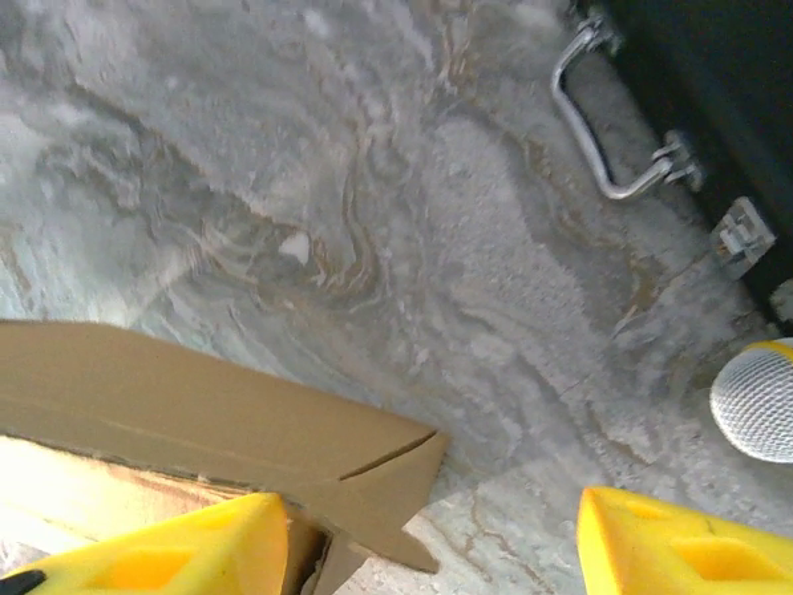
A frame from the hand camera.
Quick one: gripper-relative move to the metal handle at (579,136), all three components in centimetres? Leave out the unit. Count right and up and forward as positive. +8.8, +4.1, +24.3
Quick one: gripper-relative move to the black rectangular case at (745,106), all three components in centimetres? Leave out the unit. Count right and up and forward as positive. +13.7, +6.0, +17.0
